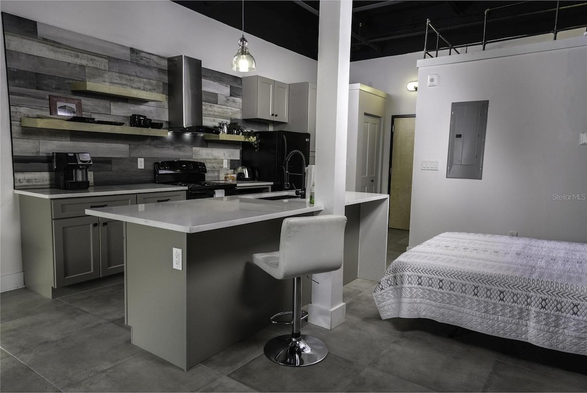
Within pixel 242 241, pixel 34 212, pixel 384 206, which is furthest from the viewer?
pixel 384 206

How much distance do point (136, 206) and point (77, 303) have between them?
4.34 feet

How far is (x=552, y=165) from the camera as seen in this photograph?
4.22 m

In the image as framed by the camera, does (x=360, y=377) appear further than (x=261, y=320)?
No

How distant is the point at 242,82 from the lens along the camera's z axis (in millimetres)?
5766

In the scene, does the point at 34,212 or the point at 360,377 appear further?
the point at 34,212

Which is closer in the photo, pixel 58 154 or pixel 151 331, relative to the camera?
pixel 151 331

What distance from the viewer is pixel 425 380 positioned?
218cm

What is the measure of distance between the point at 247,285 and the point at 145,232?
778mm

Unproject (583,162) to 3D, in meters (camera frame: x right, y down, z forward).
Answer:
(3.13, -0.37, 4.05)

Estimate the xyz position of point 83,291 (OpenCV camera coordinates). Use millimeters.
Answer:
(-1973, 894, 3531)

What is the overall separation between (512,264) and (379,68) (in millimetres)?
5405

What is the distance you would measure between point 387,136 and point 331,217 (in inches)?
211

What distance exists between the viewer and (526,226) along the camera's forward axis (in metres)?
4.40

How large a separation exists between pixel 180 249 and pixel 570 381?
2.39 meters

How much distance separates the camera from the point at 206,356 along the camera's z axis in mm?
2352

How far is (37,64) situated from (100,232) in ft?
5.49

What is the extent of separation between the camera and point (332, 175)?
9.44ft

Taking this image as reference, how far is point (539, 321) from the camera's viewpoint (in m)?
2.28

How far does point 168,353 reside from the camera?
2.31 m

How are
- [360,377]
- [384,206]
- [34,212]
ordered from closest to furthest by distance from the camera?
[360,377] < [34,212] < [384,206]

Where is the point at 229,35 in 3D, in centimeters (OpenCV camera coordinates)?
(-94, -235, 548)

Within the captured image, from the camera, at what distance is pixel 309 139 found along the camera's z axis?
6172 mm
